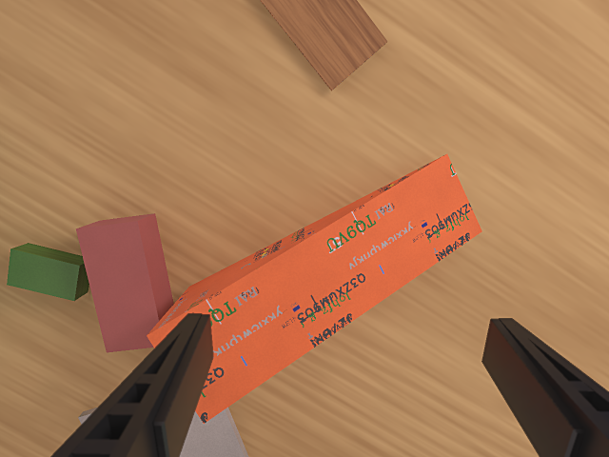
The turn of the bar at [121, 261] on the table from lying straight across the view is 83°.
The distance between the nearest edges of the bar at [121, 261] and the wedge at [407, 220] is 1.0 cm.
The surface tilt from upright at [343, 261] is 69°.
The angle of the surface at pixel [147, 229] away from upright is 0°.
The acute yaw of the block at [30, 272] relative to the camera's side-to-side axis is 14°.
